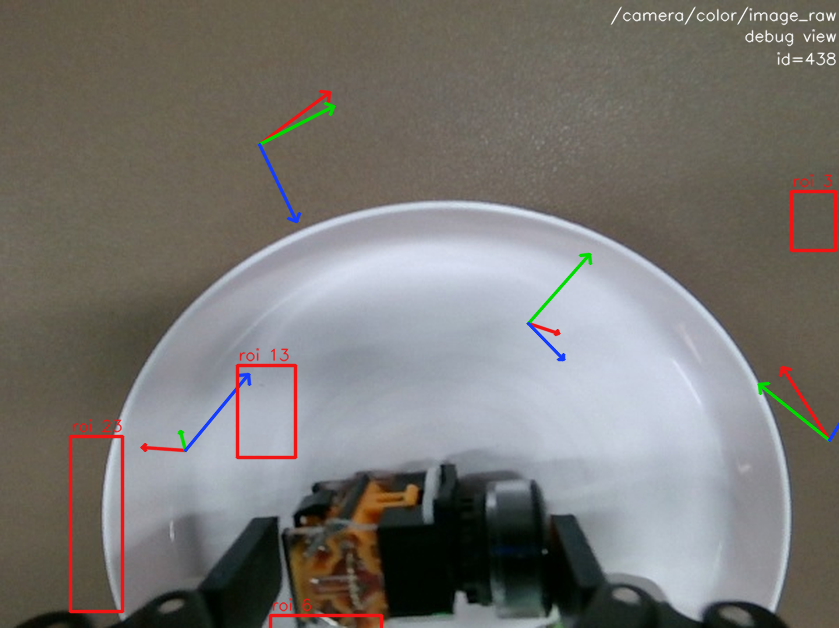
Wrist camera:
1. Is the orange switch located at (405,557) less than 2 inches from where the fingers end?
yes
